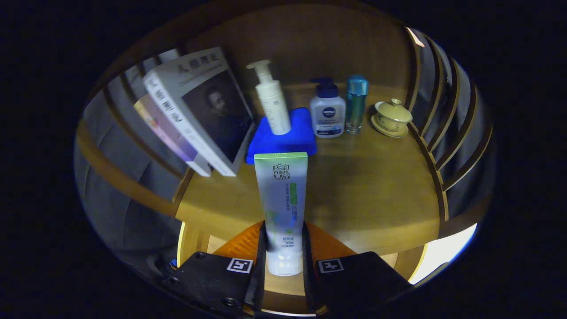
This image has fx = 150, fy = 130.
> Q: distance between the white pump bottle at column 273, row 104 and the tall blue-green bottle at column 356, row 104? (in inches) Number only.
5.7
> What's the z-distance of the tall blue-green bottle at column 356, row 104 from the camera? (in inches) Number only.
8.3
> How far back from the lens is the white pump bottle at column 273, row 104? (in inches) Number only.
9.3
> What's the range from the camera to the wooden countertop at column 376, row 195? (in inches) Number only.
7.6
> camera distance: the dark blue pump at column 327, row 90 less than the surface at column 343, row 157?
yes
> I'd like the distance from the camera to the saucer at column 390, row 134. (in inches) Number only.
9.4
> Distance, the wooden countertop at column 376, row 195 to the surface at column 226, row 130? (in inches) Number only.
11.1
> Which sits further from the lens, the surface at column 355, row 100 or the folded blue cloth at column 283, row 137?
folded blue cloth at column 283, row 137
